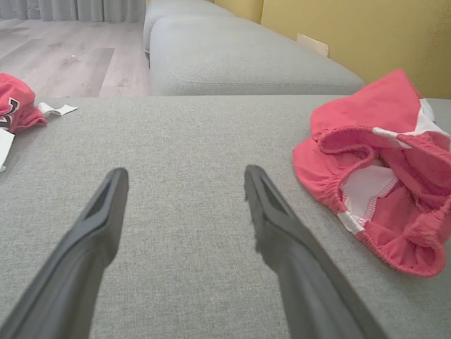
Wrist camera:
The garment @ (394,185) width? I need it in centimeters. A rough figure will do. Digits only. 12
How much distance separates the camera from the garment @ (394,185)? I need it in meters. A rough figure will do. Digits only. 0.25
